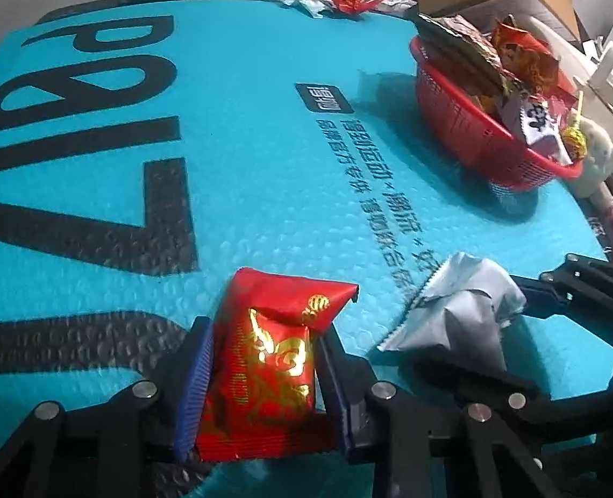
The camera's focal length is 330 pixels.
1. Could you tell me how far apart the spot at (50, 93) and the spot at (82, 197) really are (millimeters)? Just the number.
123
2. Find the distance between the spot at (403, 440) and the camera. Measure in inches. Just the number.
2.5
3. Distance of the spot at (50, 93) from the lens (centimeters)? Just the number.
17.1
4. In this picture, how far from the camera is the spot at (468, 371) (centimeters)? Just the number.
11.1
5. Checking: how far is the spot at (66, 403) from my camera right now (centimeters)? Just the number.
9.2
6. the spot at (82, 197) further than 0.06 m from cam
yes
